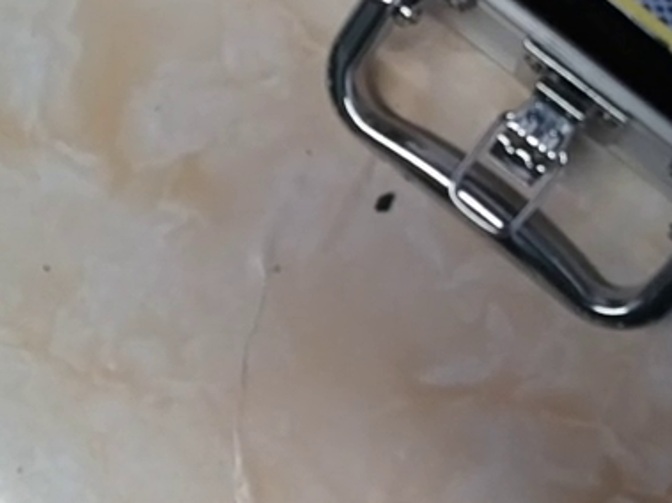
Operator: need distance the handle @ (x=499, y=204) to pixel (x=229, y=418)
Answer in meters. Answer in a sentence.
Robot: Going straight from the handle @ (x=499, y=204) to pixel (x=229, y=418) covers 0.083 m.
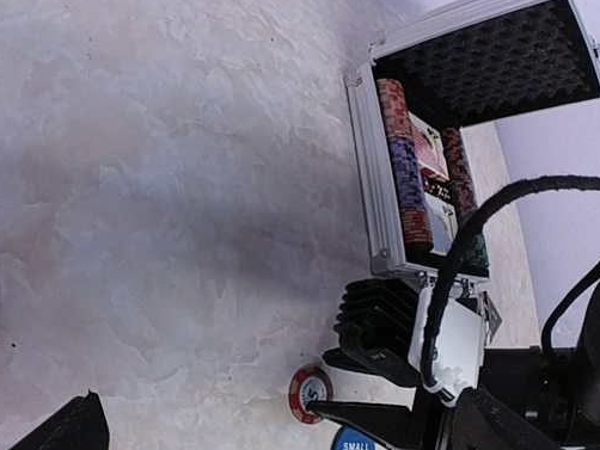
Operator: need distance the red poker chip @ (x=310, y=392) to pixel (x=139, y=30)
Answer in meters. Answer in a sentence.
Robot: Going straight from the red poker chip @ (x=310, y=392) to pixel (x=139, y=30) covers 0.266 m.
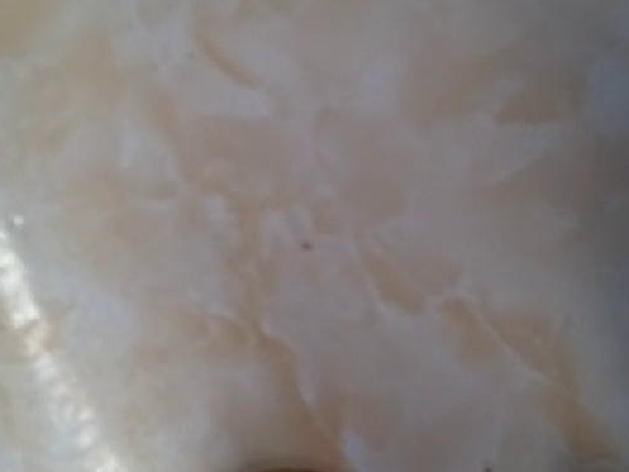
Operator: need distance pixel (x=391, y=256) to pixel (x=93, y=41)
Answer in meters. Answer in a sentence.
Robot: Going straight from pixel (x=391, y=256) to pixel (x=93, y=41) covers 0.078 m.
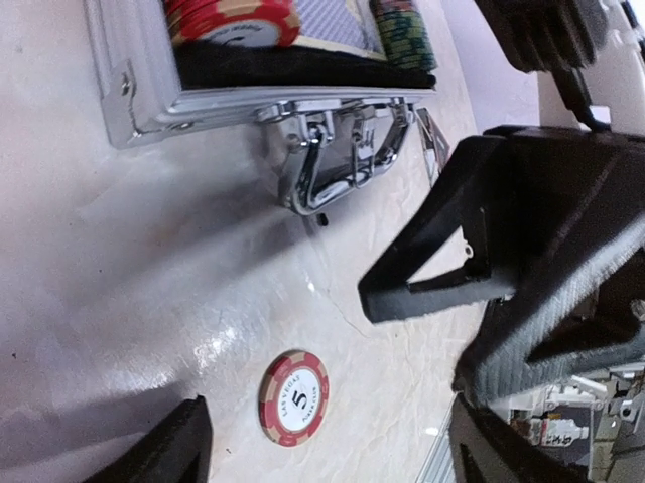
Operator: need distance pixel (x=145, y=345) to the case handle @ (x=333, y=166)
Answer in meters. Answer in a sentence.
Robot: Going straight from pixel (x=145, y=345) to the case handle @ (x=333, y=166) covers 0.103 m.
